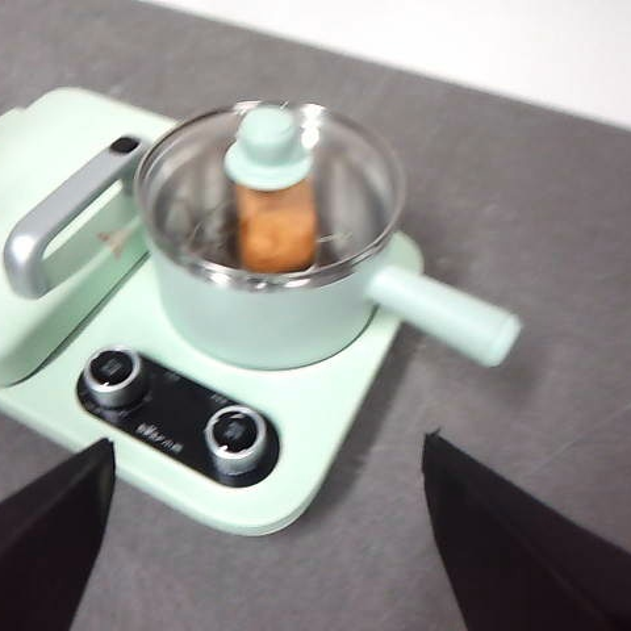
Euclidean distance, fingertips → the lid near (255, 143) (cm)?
approx 23.0 centimeters
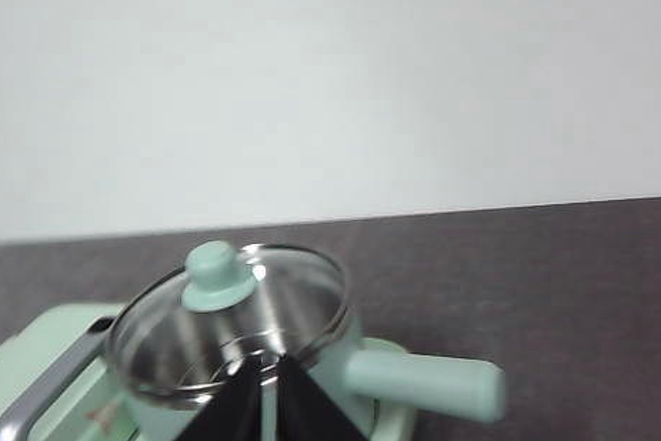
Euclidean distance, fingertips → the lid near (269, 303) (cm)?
approx 32.4 centimeters
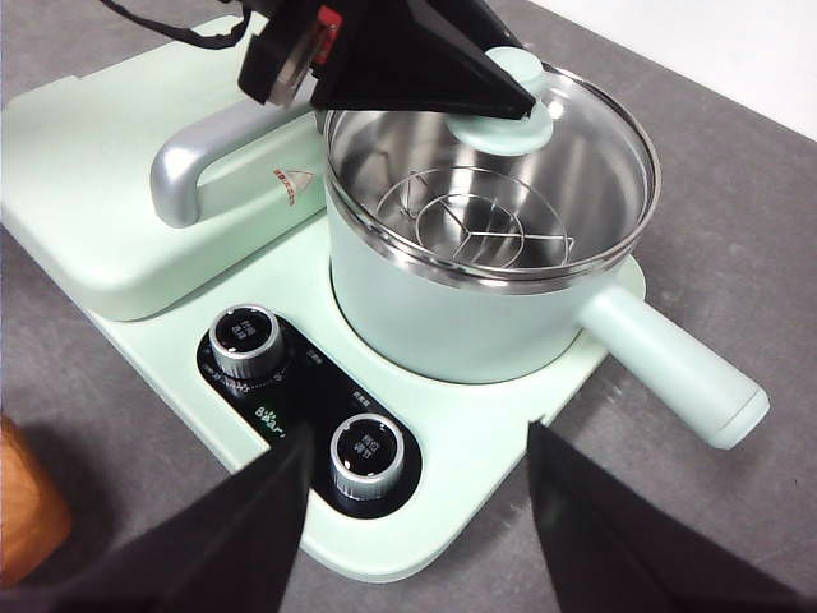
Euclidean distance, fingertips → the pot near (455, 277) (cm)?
approx 11.6 centimeters
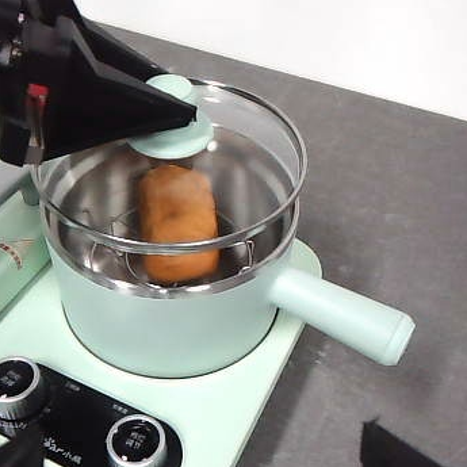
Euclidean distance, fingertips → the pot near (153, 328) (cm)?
approx 22.7 centimeters
